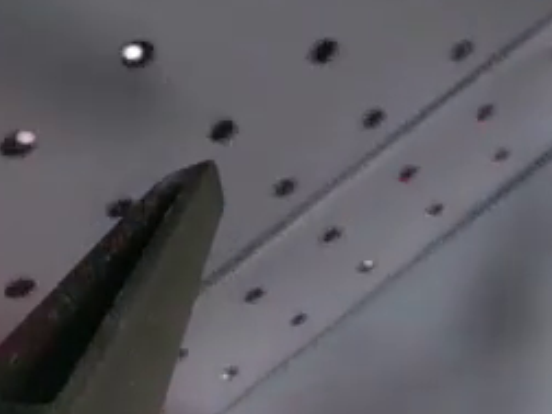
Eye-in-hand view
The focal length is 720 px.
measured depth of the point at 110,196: 13.9 cm.
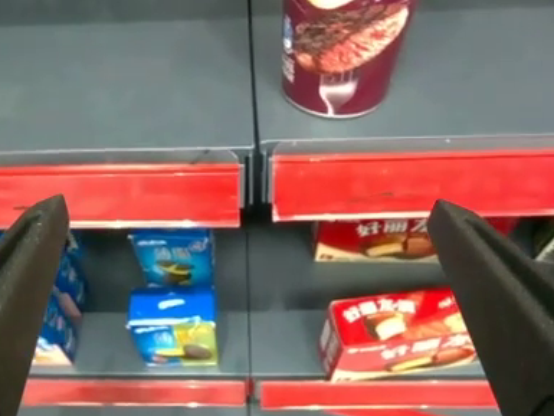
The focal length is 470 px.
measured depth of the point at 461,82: 31.0 cm.
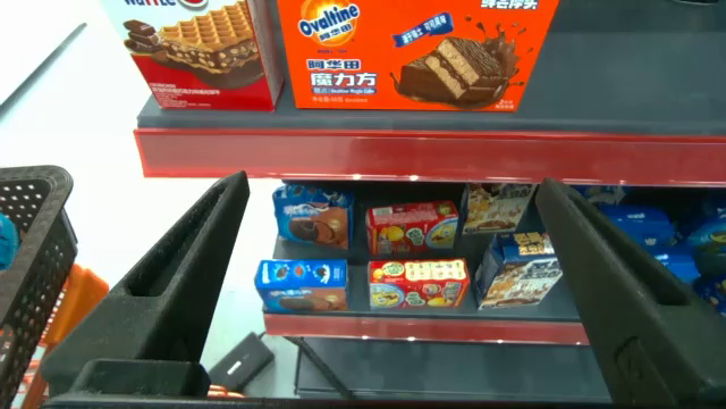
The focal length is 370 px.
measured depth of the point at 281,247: 61.8 cm.
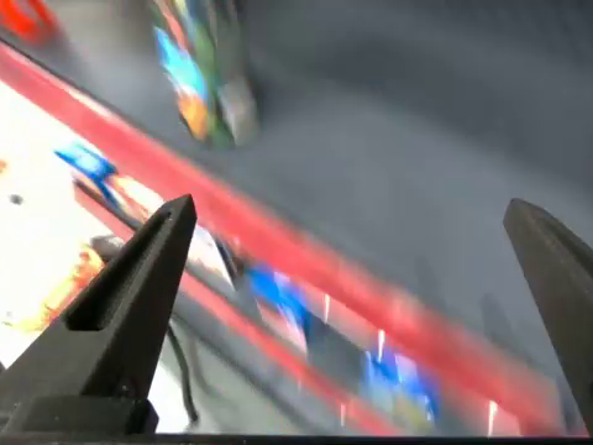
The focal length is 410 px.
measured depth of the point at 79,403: 6.4 cm.
